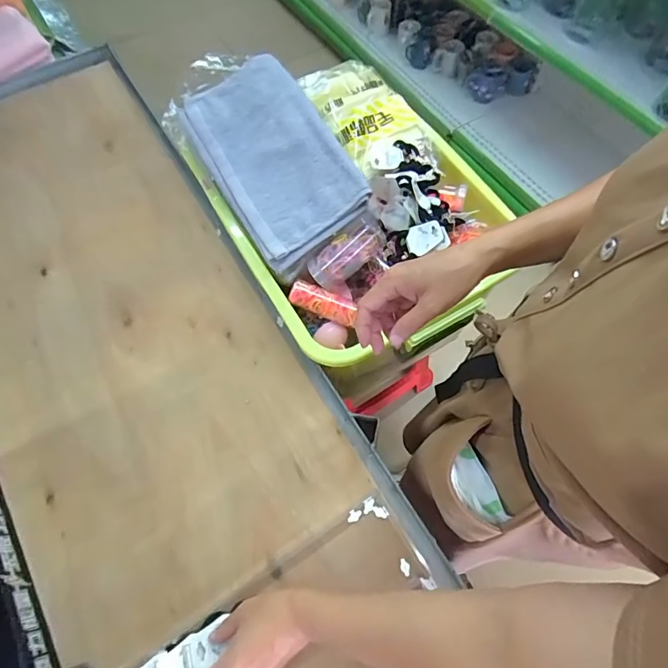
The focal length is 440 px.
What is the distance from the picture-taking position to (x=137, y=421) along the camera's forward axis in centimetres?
60.8

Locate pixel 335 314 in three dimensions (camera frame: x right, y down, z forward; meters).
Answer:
(0.003, -0.029, 0.628)

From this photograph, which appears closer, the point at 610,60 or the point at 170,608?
the point at 170,608

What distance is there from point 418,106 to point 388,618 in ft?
5.497

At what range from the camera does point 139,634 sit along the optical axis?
0.497 m

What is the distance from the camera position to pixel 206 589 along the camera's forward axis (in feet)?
1.696

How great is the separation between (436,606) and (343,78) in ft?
2.574

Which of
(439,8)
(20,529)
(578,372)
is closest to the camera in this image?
(578,372)

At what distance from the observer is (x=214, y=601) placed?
508 mm

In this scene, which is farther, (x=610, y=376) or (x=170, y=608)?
(x=170, y=608)

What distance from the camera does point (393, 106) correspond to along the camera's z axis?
29.43 inches

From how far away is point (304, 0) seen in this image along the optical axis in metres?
1.894

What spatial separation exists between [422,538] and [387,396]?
689mm

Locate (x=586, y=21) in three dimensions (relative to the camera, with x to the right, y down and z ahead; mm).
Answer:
(624, -773, 1034)

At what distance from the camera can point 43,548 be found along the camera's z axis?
0.546 metres

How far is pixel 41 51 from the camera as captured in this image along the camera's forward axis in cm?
88.8

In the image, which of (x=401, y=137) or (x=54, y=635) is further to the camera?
(x=401, y=137)

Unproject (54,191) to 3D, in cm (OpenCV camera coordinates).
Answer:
(-48.1, -24.6, 77.8)

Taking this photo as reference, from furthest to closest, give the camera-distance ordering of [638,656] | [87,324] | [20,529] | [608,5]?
1. [608,5]
2. [87,324]
3. [20,529]
4. [638,656]

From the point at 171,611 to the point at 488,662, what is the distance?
37.8cm

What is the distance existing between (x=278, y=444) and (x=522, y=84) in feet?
5.271

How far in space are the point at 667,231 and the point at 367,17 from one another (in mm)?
1913

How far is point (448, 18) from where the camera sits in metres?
1.572
